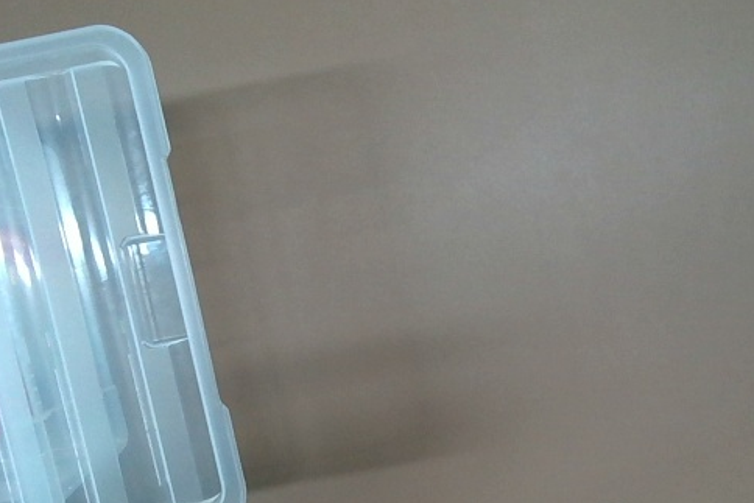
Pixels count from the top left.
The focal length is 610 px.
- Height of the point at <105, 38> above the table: 181 millimetres.
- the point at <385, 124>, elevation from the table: 0 millimetres.
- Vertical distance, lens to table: 628 millimetres.
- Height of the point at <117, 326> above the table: 36 millimetres.
